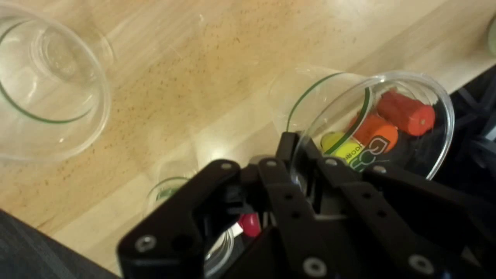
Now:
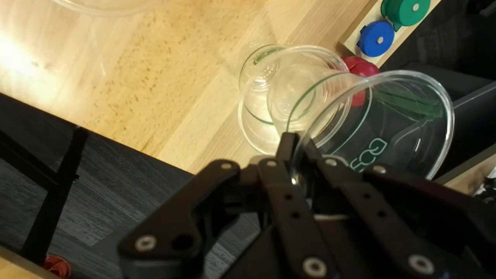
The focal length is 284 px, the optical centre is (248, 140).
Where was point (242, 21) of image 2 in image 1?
[170, 143]
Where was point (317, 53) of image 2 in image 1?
hidden
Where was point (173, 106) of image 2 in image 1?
[83, 196]
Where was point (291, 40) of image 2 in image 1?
hidden
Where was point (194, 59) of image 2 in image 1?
[116, 162]
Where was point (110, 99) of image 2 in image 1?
[18, 178]
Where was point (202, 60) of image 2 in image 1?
[124, 165]
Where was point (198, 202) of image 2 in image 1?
on the gripper
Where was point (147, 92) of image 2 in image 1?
[60, 180]
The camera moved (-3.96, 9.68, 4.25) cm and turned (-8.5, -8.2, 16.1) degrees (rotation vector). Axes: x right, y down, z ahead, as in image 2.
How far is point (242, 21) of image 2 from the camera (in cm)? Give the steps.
Same point in image 1: (170, 143)
Lens distortion: small
Without the rotation = (170, 143) rotated by (8.5, 8.2, -16.1) degrees = (210, 117)
Disparity in y = 117 - 21 = 96 px
Pixels from centre = 117 - 140 = -23 px
Depth = (focal length * move down - pixels from centre * move ahead) / disparity = (284 * 9.68 - (-23) * 4.25) / 96 = (2749.12 - (-97.75)) / 96 = 2846.87 / 96 = 29.7 cm
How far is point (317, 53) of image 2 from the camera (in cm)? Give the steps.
Same point in image 1: hidden, so can't triangulate
Depth: about 24.3 cm
